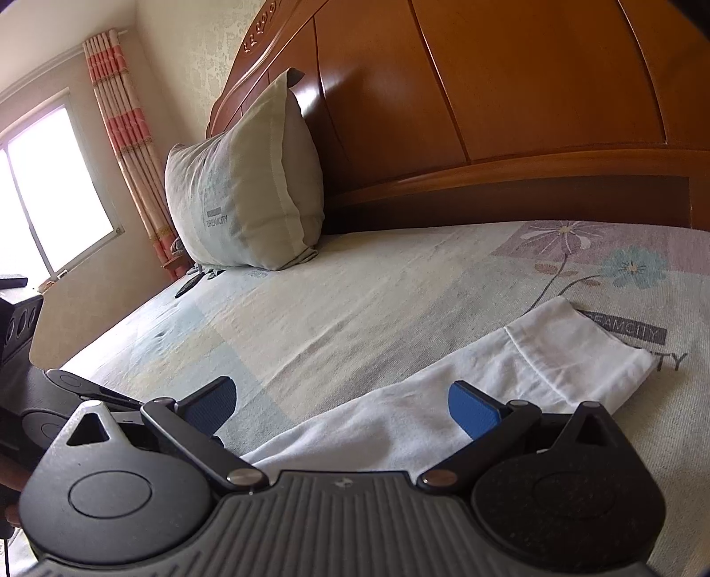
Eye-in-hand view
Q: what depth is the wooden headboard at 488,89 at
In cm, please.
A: Its depth is about 29.6 cm.
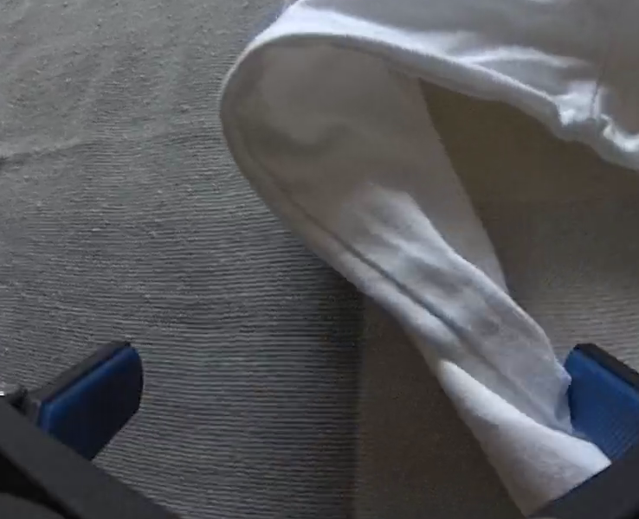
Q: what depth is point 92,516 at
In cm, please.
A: Its depth is about 6.7 cm.
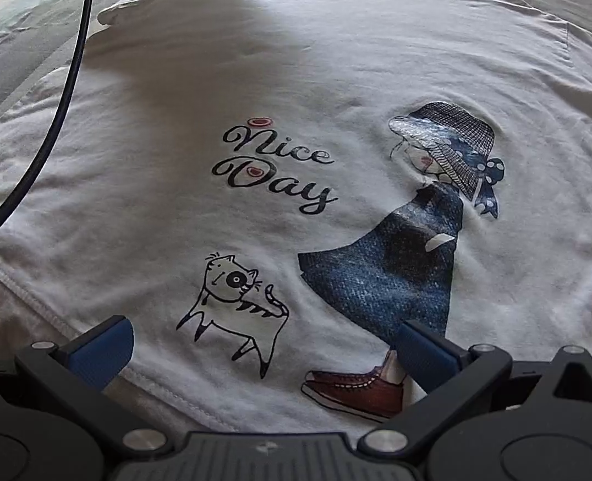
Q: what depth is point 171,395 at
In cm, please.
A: Its depth is about 15.4 cm.
